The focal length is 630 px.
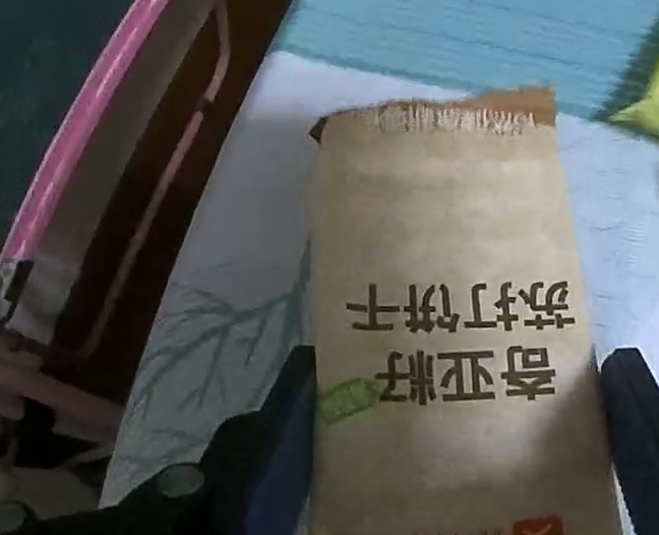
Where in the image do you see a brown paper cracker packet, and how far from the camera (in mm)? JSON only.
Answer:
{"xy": [440, 229], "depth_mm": 125}

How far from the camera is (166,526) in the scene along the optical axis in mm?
75

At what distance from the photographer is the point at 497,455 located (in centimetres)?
10.6

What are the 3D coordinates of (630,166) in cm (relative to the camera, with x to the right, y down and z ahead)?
(8.1, -2.7, 15.5)

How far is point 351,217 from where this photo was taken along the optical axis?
0.129 m

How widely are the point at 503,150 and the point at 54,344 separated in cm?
87.1

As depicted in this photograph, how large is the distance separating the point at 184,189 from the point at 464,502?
90.8cm

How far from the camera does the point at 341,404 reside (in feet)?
0.376

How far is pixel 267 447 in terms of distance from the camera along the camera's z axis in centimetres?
9.1

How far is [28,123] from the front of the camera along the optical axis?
1.172ft

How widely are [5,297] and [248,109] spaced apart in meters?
0.261

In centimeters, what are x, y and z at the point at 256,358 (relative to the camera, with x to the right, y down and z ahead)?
(-1.9, 2.3, 16.1)

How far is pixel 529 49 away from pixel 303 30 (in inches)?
2.87

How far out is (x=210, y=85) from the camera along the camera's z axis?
97.8 centimetres

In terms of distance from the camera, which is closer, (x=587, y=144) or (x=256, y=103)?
(x=587, y=144)

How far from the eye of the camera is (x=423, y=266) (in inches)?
4.81

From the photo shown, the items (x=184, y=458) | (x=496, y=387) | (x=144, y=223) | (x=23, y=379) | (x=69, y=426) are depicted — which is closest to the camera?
(x=496, y=387)

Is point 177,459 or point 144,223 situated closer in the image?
point 177,459
